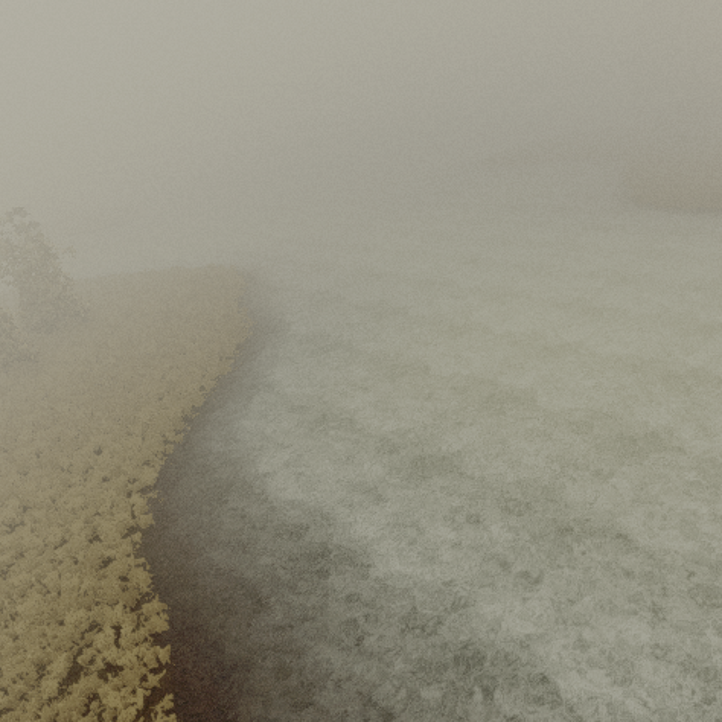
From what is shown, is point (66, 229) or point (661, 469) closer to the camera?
point (661, 469)

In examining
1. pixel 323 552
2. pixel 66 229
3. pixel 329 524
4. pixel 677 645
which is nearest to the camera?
pixel 677 645

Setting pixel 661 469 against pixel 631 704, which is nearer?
pixel 631 704

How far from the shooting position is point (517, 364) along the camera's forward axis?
23.4m

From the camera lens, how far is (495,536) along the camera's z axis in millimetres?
14327

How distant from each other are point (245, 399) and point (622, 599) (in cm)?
1634

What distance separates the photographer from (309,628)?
1201 centimetres

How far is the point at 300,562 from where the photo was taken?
13.9 meters

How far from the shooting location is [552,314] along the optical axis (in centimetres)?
2783

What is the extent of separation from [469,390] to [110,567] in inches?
607

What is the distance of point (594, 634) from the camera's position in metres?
11.5

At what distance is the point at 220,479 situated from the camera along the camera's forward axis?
17.6m

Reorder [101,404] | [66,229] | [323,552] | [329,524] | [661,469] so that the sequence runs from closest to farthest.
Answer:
[323,552] → [329,524] → [661,469] → [101,404] → [66,229]

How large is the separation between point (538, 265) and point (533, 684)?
1138 inches

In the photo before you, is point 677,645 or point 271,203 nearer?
point 677,645

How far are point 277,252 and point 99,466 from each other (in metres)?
30.8

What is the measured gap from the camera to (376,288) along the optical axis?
34.1m

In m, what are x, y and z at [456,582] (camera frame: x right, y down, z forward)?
(2.57, 6.05, 12.99)

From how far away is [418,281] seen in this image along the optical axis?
3461 centimetres

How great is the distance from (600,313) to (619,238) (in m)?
13.1

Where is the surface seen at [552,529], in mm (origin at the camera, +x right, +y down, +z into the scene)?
(5627, 5016, 14445)
